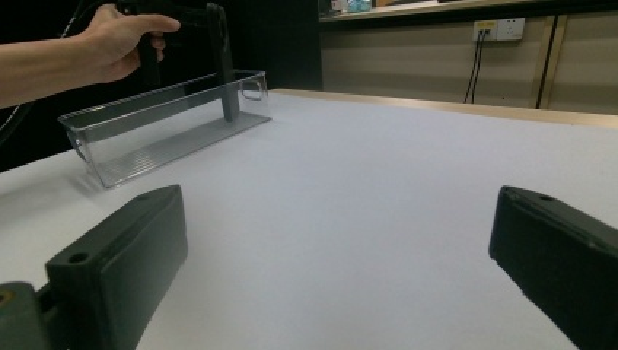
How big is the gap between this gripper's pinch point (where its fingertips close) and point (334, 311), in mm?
96

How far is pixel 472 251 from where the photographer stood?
0.201 metres

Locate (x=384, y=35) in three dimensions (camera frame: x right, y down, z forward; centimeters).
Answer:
(36.8, -67.8, 154.1)

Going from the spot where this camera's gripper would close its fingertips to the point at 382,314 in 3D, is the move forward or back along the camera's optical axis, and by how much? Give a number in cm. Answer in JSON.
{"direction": "forward", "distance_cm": 5.9}

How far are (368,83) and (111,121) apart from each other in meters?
1.526

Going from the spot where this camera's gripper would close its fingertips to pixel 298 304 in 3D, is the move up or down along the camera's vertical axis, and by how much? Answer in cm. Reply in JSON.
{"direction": "down", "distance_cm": 6.9}

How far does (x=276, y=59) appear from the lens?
143.9 centimetres

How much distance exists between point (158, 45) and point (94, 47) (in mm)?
88

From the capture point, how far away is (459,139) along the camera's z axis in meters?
0.348

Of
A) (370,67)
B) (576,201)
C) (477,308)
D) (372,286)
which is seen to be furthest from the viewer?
(370,67)

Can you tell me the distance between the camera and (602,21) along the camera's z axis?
110.3cm

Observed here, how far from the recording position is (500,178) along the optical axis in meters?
0.269

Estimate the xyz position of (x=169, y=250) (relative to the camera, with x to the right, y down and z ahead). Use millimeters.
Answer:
(-35, 19, 81)

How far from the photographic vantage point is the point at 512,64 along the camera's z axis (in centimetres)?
128.8

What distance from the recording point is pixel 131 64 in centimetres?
41.9

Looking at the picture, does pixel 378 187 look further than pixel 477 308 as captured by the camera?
Yes

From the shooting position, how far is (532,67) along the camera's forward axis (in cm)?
125.6

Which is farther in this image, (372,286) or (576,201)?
(576,201)

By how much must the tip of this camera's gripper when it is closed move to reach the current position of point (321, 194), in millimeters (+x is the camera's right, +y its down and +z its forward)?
(3, 12, 174)

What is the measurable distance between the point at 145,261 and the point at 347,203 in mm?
211

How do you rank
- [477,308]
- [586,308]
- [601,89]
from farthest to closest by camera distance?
[601,89], [477,308], [586,308]

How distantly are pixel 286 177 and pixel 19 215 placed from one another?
0.285 m

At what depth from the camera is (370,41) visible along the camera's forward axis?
1.592 m

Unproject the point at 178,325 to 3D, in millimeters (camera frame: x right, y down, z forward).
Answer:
(-75, 88, 183)

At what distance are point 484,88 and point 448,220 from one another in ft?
4.581

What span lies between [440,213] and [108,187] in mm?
349

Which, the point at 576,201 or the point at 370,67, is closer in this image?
the point at 576,201
